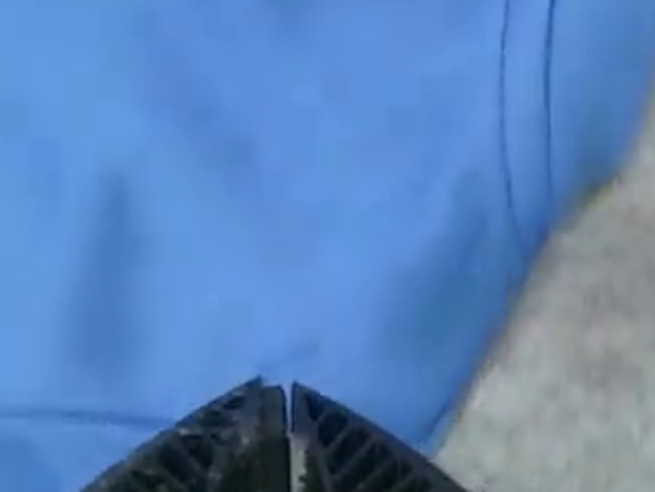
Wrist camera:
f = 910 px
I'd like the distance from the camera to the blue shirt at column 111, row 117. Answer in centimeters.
Around 15.0 centimeters
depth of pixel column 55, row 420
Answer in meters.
Around 0.166 meters
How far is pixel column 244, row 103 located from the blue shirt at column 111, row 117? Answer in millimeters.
Around 22 millimeters
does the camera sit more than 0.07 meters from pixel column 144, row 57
Yes
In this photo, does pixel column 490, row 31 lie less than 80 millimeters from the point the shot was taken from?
No
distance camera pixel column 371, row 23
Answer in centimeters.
Around 14.6 centimeters
